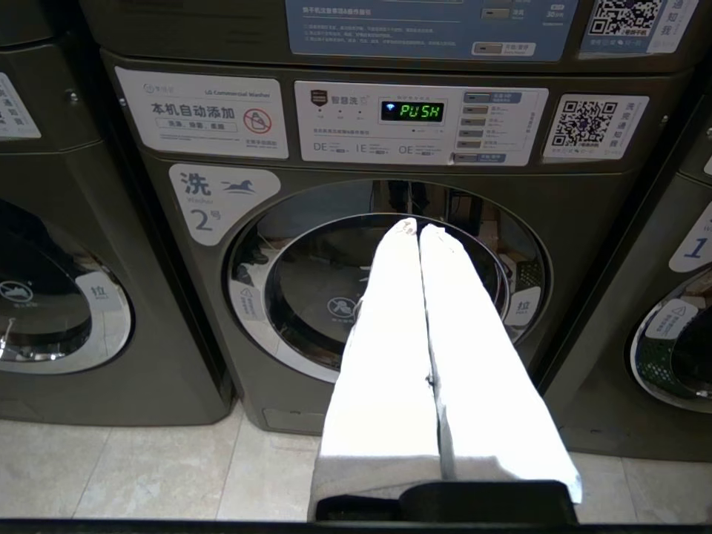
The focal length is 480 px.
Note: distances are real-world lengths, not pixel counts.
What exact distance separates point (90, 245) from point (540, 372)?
920 mm

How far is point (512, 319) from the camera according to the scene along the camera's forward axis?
2.791 ft

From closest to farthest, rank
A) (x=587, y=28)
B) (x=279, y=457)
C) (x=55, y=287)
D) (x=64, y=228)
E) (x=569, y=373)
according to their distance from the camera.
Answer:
(x=587, y=28) < (x=64, y=228) < (x=55, y=287) < (x=569, y=373) < (x=279, y=457)

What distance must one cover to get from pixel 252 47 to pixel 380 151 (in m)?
0.182

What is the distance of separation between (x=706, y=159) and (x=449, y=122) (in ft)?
1.083

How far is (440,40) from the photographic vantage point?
1.600ft

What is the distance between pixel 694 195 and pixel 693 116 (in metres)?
0.103

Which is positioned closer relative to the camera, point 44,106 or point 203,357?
point 44,106

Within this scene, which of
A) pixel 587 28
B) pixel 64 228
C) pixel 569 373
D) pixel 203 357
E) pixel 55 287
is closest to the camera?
pixel 587 28

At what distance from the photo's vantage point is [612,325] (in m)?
0.849

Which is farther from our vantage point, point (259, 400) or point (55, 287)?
point (259, 400)

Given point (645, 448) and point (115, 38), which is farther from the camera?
point (645, 448)

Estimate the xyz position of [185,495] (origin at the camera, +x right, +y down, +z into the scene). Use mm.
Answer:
(-411, 552, 1186)

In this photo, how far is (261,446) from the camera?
1.265m

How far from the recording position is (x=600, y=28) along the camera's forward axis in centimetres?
48.1

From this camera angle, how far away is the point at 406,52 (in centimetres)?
49.9

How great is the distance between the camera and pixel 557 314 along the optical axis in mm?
870

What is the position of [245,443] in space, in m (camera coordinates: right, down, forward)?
(-0.286, 0.455, 1.268)

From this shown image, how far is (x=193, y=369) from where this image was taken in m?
1.090

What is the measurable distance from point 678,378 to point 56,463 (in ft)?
4.718

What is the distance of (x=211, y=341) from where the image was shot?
44.19 inches

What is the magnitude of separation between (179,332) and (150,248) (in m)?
0.238

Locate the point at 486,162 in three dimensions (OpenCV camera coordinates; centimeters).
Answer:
(16.2, -13.0, 60.2)
